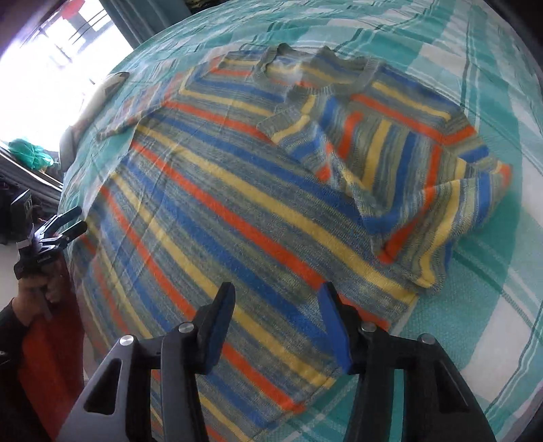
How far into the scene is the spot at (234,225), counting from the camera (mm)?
154 mm
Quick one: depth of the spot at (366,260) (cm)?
12.3 cm
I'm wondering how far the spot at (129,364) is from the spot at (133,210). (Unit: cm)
19.0 cm
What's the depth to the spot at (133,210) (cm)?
19.1 cm
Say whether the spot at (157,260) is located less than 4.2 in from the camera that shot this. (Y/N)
N
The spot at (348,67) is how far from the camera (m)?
0.163 m
